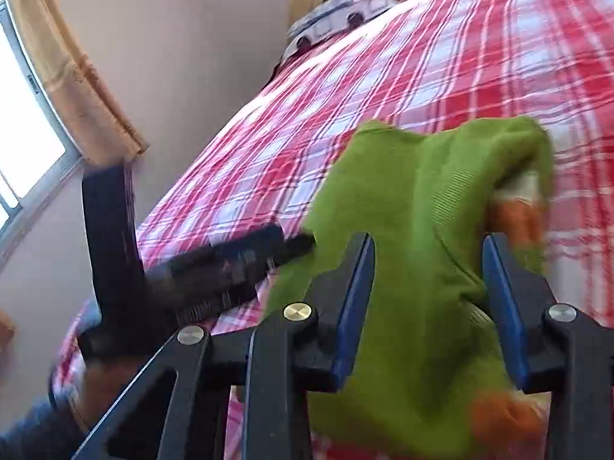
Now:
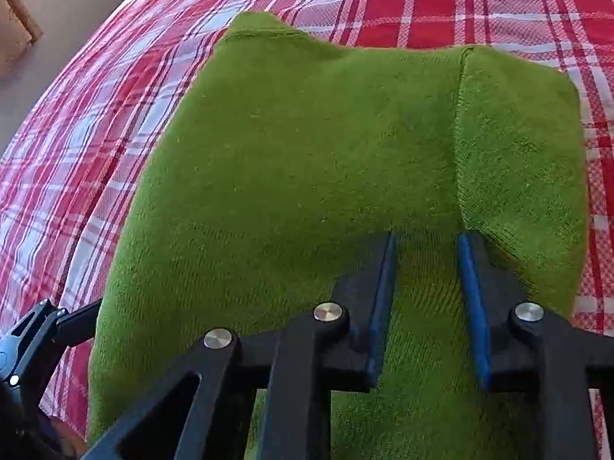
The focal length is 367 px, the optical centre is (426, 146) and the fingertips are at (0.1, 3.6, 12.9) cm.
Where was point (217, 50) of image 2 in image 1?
[349, 145]
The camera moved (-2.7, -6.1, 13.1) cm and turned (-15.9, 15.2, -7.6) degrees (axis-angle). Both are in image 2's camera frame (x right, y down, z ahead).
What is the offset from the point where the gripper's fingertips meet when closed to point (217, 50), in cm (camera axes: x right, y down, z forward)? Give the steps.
Match in image 1: (349, 145)
Lens distortion: too large to triangulate
Estimated depth ≈ 18.9 cm
Right of the camera ≈ -12.5 cm
Down from the camera ≈ -5.7 cm
From the fingertips = (right, down, depth) - fingertips = (-12.5, -5.7, 18.9) - (0.1, 3.6, 12.9) = (-12.6, -9.3, 6.0) cm
If I closed now, would that point be between the fingertips? no
